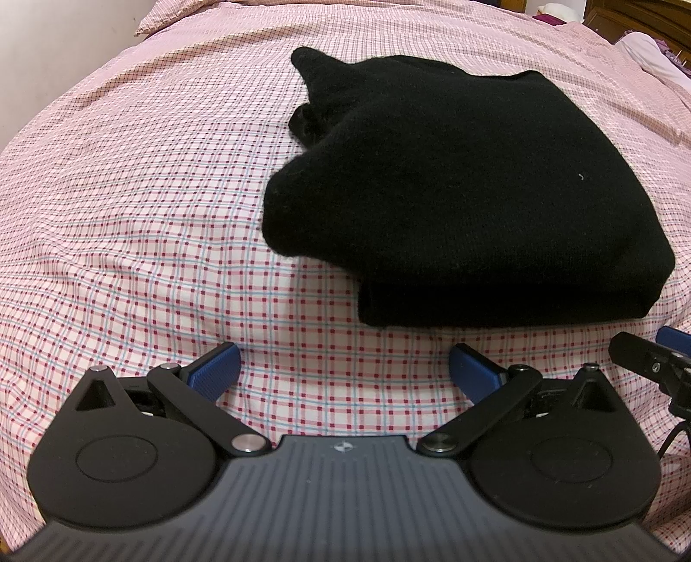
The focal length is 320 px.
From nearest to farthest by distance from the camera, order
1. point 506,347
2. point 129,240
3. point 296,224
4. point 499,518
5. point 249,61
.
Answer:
point 499,518 → point 296,224 → point 506,347 → point 129,240 → point 249,61

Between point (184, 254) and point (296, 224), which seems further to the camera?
point (184, 254)

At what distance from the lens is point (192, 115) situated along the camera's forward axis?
0.248 metres

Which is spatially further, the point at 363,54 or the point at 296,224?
the point at 363,54

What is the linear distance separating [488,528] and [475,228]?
106mm

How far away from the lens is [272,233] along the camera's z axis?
4.80 inches

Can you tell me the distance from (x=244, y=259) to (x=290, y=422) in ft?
0.271

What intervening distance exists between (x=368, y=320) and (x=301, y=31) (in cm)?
50.7

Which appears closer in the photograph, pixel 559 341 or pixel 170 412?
pixel 170 412

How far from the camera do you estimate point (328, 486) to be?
2.02 inches

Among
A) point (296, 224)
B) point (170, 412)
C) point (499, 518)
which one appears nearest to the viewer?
point (499, 518)

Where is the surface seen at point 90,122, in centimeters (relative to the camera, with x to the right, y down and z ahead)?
(-30.6, -19.0, 26.3)

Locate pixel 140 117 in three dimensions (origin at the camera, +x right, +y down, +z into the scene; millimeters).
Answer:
(-206, -164, 248)

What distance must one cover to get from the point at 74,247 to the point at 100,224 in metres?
0.025

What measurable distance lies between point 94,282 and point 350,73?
8.03 inches

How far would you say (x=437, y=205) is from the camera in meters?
0.125

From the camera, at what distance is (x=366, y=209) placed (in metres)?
0.122

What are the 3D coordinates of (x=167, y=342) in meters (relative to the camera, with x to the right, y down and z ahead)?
(-0.092, 0.031, 0.148)

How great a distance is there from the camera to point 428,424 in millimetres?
129

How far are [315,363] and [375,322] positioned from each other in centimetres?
3.2

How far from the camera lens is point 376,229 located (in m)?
0.120

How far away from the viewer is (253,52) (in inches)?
14.40

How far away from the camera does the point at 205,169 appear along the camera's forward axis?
7.95 inches
